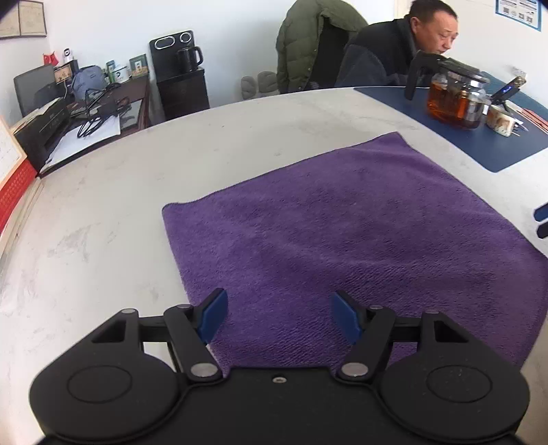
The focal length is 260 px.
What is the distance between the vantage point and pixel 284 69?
3.727 feet

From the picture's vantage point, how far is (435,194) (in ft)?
0.814

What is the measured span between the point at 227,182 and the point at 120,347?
235mm

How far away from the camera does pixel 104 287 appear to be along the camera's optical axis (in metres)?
0.188

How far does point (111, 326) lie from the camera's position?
0.075m

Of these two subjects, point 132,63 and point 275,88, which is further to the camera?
point 275,88

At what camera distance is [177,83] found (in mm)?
1266

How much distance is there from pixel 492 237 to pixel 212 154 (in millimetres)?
355

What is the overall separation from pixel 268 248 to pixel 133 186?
0.689ft

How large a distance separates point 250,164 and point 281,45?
1.136 metres

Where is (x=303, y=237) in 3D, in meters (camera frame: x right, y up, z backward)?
(0.019, -0.001, -0.214)

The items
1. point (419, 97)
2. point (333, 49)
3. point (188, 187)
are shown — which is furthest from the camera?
point (333, 49)

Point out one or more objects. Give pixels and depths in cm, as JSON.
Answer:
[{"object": "pale stone table", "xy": [103, 223], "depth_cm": 24.5}, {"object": "towel", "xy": [343, 240], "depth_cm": 21.0}]

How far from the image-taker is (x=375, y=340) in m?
0.076

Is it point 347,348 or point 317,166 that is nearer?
point 347,348

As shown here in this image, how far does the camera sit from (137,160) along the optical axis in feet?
1.101

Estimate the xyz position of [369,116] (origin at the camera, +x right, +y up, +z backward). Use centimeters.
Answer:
(15.7, 21.5, -40.4)

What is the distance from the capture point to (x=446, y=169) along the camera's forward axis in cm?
29.3
